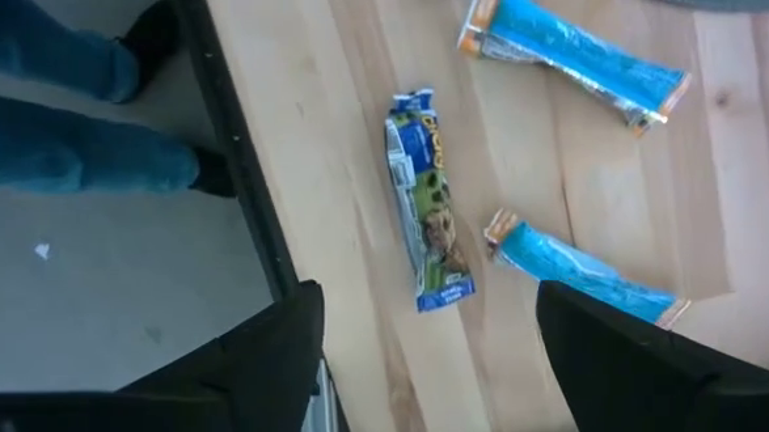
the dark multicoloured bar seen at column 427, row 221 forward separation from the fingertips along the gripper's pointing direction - 0.139 m
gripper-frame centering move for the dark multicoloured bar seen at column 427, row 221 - 0.005 m right; 0.027 m down
